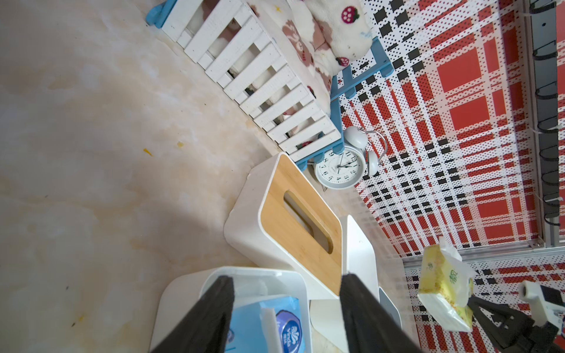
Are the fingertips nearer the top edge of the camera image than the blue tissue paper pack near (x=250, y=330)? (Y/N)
Y.
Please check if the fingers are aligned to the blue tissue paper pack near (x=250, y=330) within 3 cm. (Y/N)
N.
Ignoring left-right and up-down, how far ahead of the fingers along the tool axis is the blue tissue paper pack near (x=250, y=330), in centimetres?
1.8 cm.
